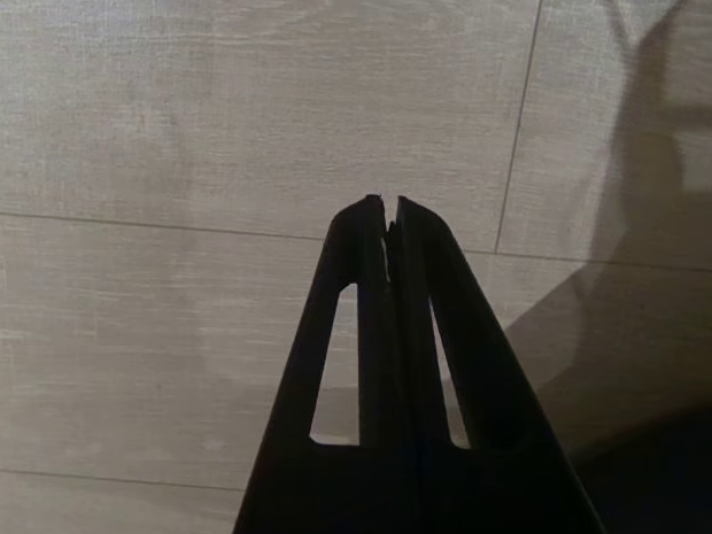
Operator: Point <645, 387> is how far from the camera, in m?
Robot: 0.508 m
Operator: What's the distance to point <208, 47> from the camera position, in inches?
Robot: 16.3 in
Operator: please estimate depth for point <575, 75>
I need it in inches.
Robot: 16.7 in
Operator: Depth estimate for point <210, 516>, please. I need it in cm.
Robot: 54.3 cm
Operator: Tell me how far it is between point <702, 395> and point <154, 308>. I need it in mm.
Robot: 367 mm
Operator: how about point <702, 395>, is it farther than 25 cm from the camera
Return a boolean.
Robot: True
